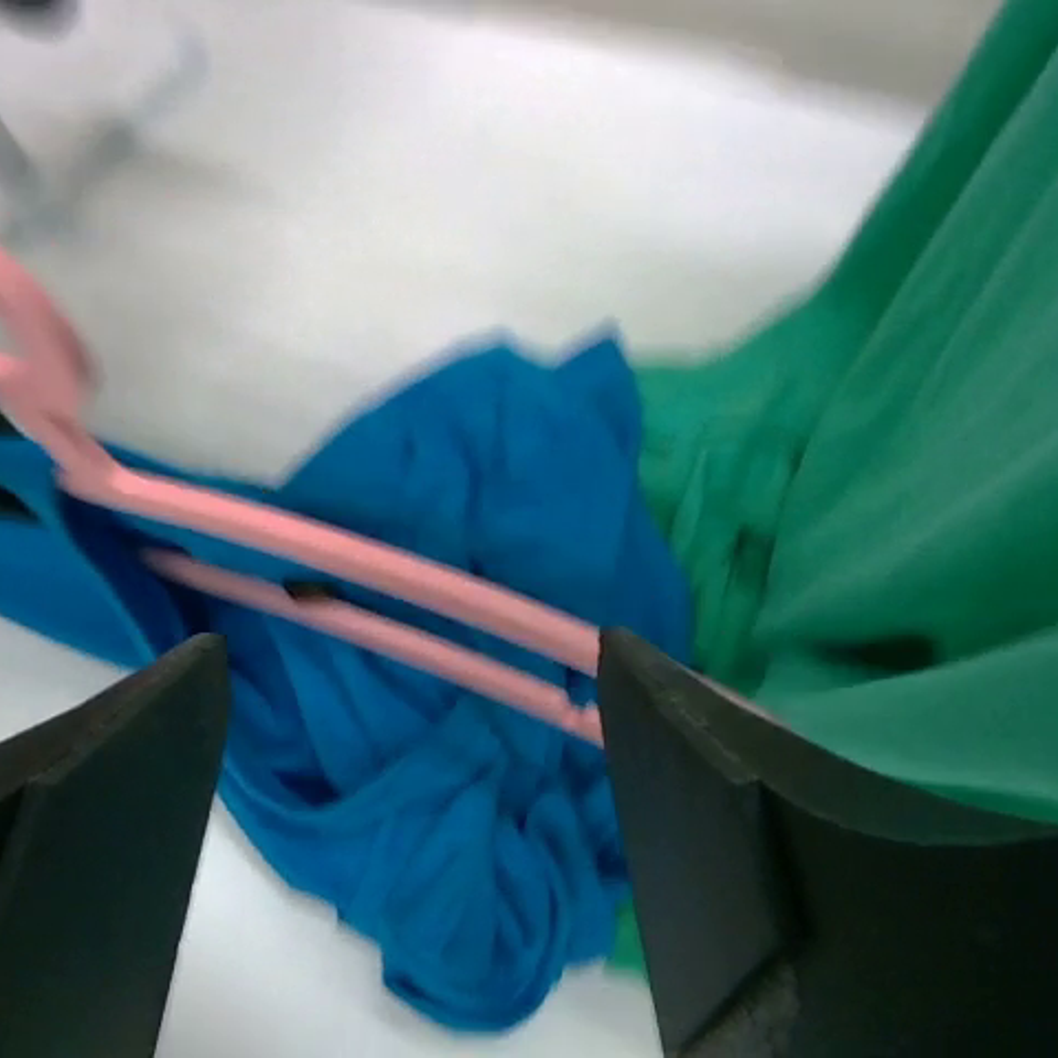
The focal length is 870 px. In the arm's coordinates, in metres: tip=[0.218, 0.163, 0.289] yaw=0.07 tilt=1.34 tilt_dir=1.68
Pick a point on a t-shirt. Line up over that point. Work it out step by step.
T-shirt: at (461, 882)
Spot straight below the gripper: (510, 829)
Gap right in the picture ~ -0.021 m
Gap up in the picture ~ -0.019 m
Picture right, in the arm's axes = (cos(yaw), sin(yaw)) = (cos(0.07), sin(0.07)) = (0.998, 0.070)
Picture up, in the arm's axes = (-sin(yaw), cos(yaw)) = (-0.070, 0.998)
Move = gap right * picture right + gap up * picture up = -0.021 * (0.998, 0.070) + (-0.019) * (-0.070, 0.998) = (-0.020, -0.020) m
Target = tip + move = (0.218, 0.163) + (-0.020, -0.020) = (0.198, 0.143) m
Distance to move = sqrt((-0.020)**2 + (-0.020)**2) = 0.028 m
Lined up already (within 0.02 m)? 0.028 >= 0.02, so no
